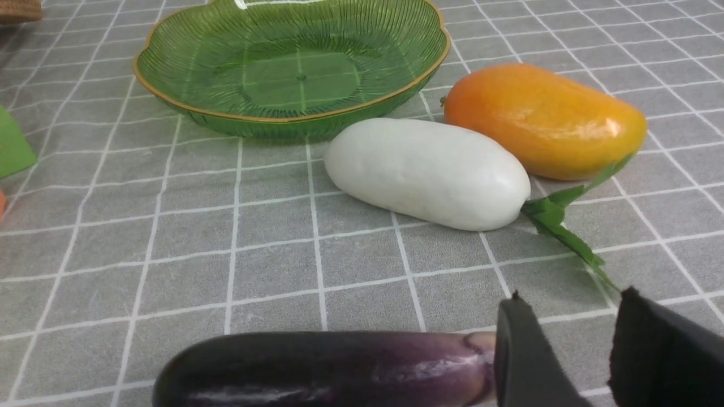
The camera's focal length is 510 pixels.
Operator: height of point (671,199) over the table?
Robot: roughly 0.0 inches
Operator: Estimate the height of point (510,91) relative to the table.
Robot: roughly 2.0 inches
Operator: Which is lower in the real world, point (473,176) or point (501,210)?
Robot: point (501,210)
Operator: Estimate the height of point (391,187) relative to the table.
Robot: roughly 1.1 inches
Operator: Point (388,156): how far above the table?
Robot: roughly 1.6 inches
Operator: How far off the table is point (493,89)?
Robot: roughly 1.9 inches
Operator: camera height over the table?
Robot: roughly 8.4 inches
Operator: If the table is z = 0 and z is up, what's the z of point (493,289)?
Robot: roughly 0.0 inches
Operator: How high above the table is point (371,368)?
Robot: roughly 1.8 inches
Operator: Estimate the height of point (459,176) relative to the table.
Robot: roughly 1.6 inches
